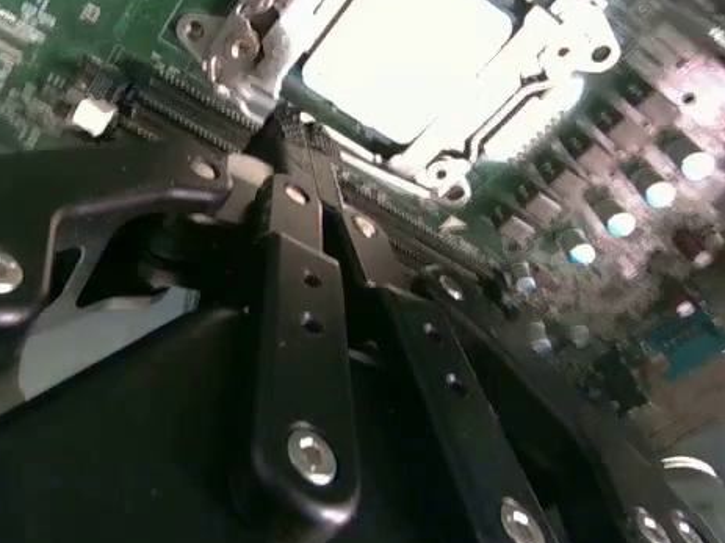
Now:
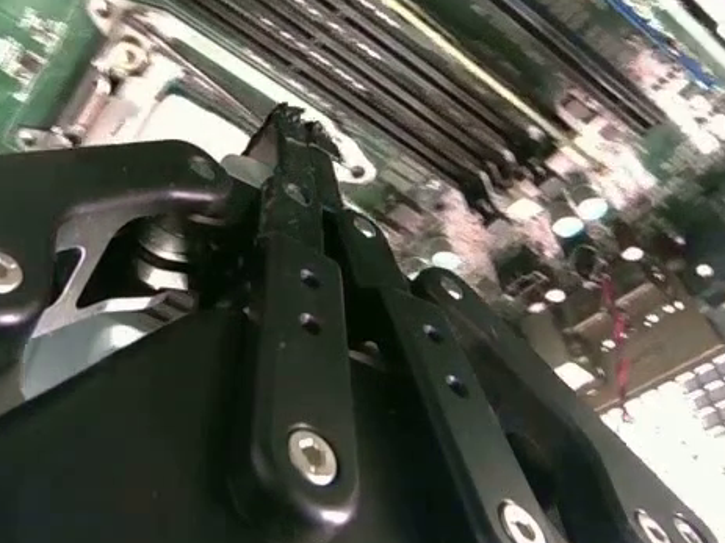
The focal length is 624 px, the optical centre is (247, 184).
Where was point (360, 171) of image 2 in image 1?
[605, 52]
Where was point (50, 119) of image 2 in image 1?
[227, 0]
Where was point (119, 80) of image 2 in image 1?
out of view
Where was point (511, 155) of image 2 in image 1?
out of view
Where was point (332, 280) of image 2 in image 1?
on the gripper
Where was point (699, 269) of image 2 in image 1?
out of view
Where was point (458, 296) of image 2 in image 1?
on the gripper
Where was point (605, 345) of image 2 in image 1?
out of view
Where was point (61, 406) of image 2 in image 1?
on the gripper
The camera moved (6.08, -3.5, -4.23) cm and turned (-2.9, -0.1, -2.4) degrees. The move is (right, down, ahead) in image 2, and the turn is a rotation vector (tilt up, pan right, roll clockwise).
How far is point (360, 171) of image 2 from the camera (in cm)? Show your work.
In image 1: (605, 52)
Lens distortion: small
With the camera's turn undone = (605, 52) rotated by (2.9, 0.1, 2.4) degrees = (617, 34)
Parallax in x = 617 − 360 = 257 px
Pixels from centre = 617 − 247 = 370 px
Depth = (focal length × move right − pixels from centre × move ahead) / parallax = (624 × 6.08 − 370 × (-4.23)) / 257 = (3793.92 − (-1565.1)) / 257 = 5359.02 / 257 = 20.9 cm
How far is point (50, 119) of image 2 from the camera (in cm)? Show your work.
In image 1: (227, 0)
Lens distortion: small
With the camera's turn undone = (227, 0) rotated by (2.9, 0.1, 2.4) degrees = (236, -36)
Parallax in x = 236 − 50 = 186 px
Pixels from centre = 236 − 247 = -11 px
Depth = (focal length × move right − pixels from centre × move ahead) / parallax = (624 × 6.08 − (-11) × (-4.23)) / 186 = (3793.92 − 46.53) / 186 = 3747.39 / 186 = 20.1 cm
